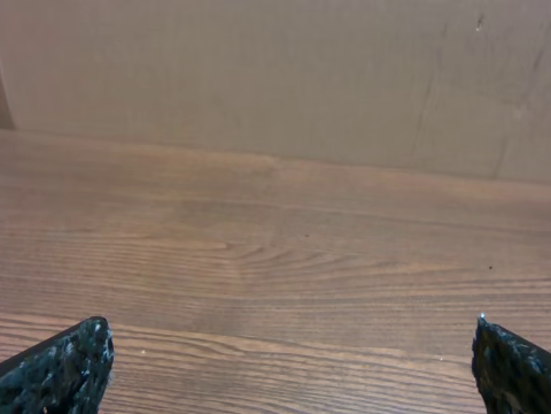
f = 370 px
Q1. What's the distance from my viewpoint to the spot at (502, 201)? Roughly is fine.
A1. 53 cm

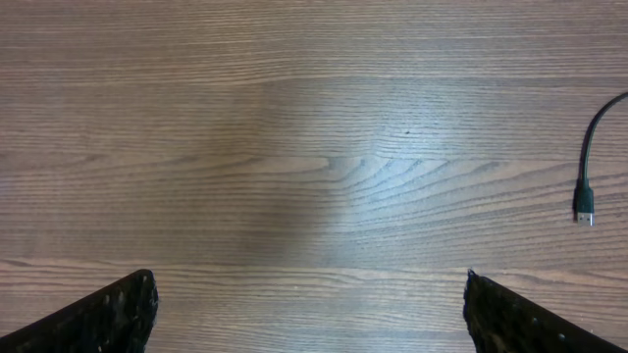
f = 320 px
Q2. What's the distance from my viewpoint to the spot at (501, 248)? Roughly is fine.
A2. 35 cm

